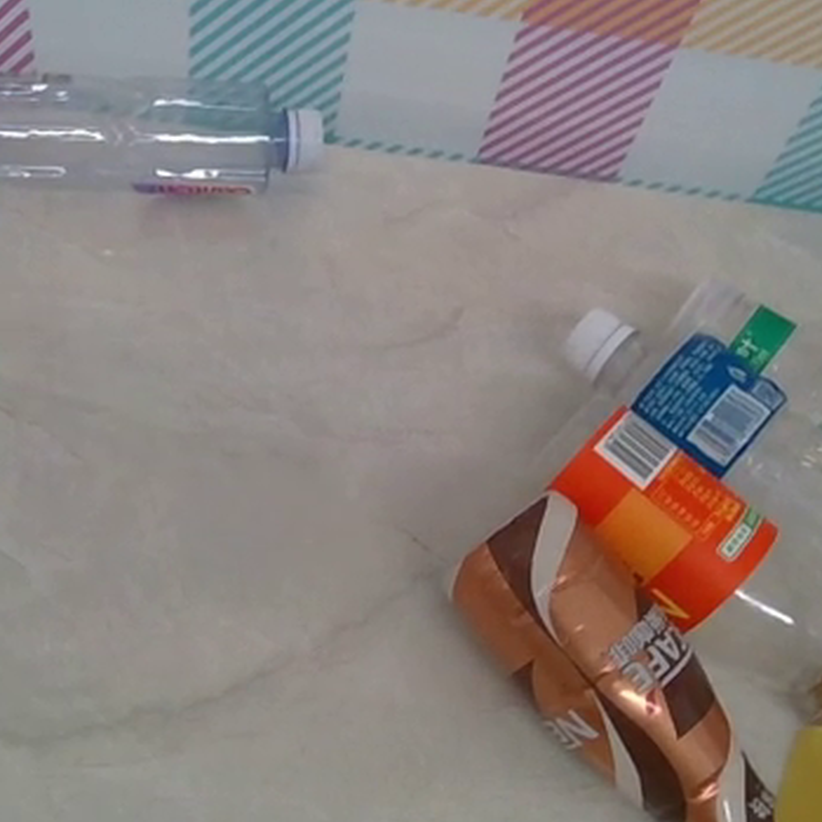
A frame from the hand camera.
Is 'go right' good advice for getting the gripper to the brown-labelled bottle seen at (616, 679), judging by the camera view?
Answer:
Yes
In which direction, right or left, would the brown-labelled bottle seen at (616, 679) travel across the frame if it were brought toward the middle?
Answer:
Left
